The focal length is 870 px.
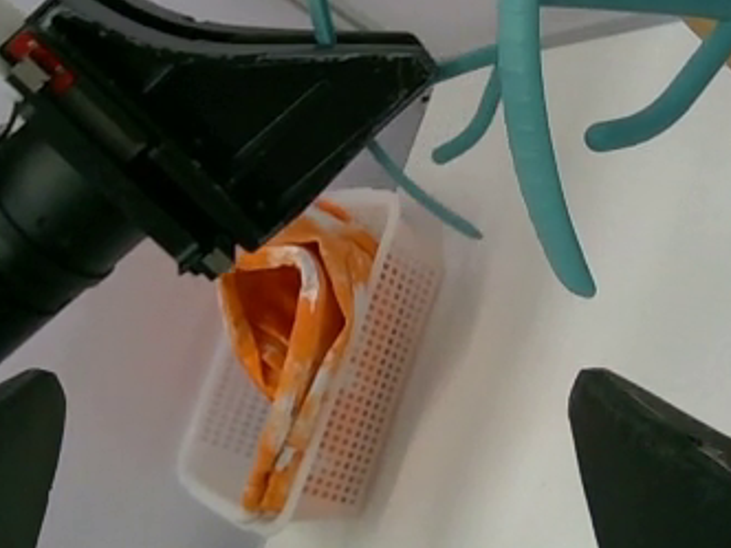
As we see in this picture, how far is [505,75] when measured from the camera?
0.596 feet

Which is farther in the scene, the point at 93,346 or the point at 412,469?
the point at 93,346

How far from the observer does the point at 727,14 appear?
7.72 inches

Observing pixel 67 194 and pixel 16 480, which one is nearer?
pixel 16 480

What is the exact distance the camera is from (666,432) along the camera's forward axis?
11.3cm

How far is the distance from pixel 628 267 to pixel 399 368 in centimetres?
25.4

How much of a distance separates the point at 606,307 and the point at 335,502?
0.313m

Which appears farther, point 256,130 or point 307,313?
point 307,313

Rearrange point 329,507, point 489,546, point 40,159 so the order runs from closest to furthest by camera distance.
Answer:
point 40,159
point 489,546
point 329,507

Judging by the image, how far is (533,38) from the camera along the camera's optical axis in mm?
177

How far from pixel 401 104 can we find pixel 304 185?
0.041m

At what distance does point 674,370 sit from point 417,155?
1.528 feet

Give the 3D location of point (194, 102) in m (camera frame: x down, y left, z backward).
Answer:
(-0.052, 0.052, -0.259)

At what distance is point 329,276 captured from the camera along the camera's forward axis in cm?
73.9

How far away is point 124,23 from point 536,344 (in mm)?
569

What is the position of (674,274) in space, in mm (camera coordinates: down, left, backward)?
(0, -239, -675)

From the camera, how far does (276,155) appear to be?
0.895 ft

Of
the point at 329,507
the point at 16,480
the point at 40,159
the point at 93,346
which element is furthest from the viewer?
the point at 93,346

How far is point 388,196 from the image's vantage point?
83.1cm

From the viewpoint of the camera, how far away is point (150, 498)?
38.11 inches

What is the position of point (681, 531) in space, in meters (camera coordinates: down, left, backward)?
(0.031, -0.038, -0.106)

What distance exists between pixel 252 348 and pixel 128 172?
546 millimetres

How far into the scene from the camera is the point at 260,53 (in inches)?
10.29
